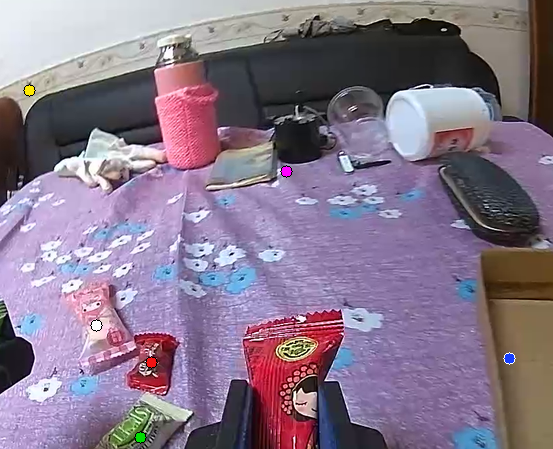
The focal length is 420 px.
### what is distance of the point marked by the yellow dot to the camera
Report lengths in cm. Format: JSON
{"result_cm": 164.2}

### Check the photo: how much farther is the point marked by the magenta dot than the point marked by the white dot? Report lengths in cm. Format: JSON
{"result_cm": 24.7}

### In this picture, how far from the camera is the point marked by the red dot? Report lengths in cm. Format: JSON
{"result_cm": 23.1}

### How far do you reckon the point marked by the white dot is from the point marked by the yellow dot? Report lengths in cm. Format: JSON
{"result_cm": 186.7}

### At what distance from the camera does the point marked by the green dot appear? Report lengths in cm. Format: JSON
{"result_cm": 18.1}

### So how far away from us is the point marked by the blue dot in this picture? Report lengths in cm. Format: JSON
{"result_cm": 20.6}

